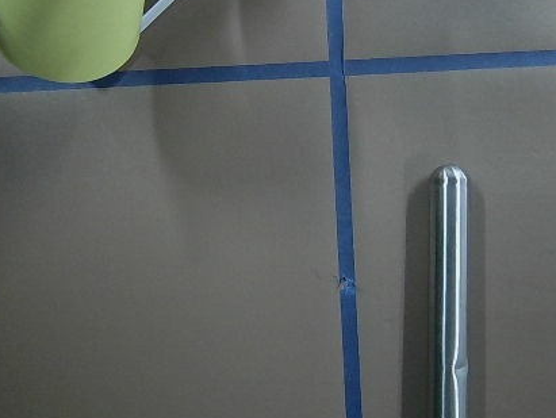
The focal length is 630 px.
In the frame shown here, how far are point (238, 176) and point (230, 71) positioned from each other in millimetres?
66

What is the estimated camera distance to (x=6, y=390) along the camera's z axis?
39.9 centimetres

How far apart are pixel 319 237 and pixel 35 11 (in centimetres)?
20.8

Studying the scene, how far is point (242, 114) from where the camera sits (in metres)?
0.388

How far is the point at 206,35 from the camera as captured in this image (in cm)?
38.7

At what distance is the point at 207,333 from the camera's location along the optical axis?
394 mm

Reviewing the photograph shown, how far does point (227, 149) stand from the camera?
389 millimetres

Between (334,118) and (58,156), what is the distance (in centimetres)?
17.3

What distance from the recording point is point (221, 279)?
1.287 feet

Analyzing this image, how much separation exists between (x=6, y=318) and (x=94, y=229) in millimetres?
78

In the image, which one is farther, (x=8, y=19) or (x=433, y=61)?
(x=433, y=61)

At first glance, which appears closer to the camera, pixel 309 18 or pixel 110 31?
pixel 110 31

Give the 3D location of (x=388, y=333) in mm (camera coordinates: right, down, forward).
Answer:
(68, 76, 390)

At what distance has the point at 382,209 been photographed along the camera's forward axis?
0.388 m

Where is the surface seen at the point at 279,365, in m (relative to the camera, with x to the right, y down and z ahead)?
(0.001, 0.096, 0.393)

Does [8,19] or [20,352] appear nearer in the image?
[8,19]

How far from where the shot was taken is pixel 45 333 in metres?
0.397

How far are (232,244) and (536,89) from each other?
0.690 feet

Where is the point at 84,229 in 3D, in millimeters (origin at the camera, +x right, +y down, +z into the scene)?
(-120, 12, 394)

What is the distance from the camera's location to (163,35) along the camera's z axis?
1.271ft

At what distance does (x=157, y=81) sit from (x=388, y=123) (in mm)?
146
